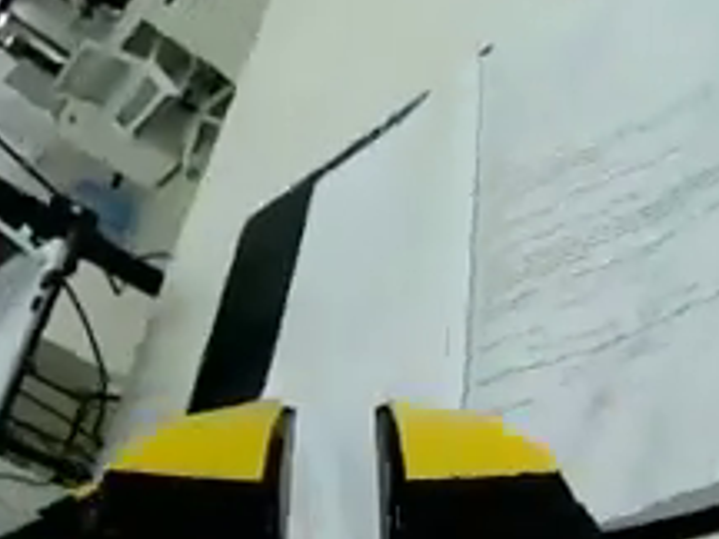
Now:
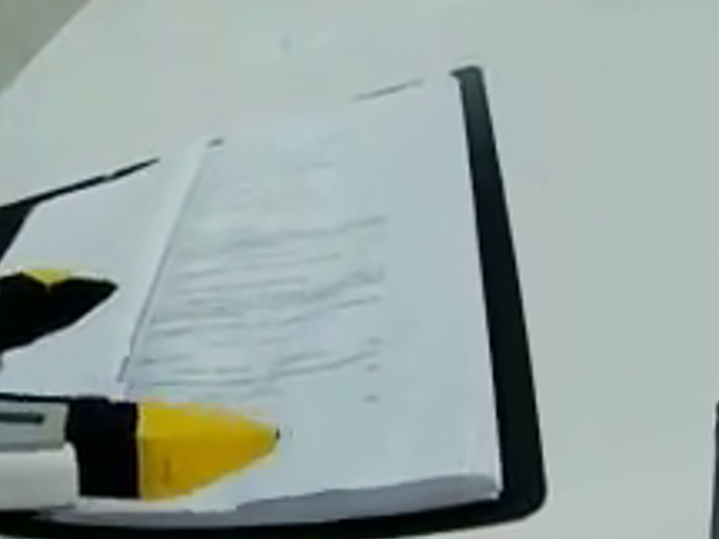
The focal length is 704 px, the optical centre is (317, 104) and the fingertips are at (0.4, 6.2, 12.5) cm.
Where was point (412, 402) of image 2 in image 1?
out of view
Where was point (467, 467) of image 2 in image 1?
out of view
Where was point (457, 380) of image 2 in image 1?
out of view
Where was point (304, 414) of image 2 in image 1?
[701, 368]
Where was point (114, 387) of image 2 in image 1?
[463, 390]
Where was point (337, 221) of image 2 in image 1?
[659, 106]
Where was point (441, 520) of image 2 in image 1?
out of view
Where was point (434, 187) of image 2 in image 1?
out of view
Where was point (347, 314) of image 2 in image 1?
[712, 223]
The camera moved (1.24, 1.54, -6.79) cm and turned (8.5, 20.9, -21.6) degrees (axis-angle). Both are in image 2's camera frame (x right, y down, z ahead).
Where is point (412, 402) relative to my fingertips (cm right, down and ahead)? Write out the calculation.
Match in image 1: out of view, so can't triangulate
Estimated depth ≈ 25.4 cm
Right of the camera ≈ 3.7 cm
Down from the camera ≈ 11.6 cm
From the fingertips = (right, down, depth) − fingertips = (3.7, 11.6, 25.4) − (0.4, 6.2, 12.5) = (3.3, 5.4, 12.9) cm
Between the fingers? no
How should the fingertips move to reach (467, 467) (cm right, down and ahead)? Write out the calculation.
Match in image 1: out of view, so can't triangulate
Estimated depth ≈ 21.7 cm
Right of the camera ≈ 5.2 cm
Down from the camera ≈ 12.6 cm
From the fingertips = (right, down, depth) − fingertips = (5.2, 12.6, 21.7) − (0.4, 6.2, 12.5) = (4.8, 6.4, 9.2) cm
Between the fingers? no
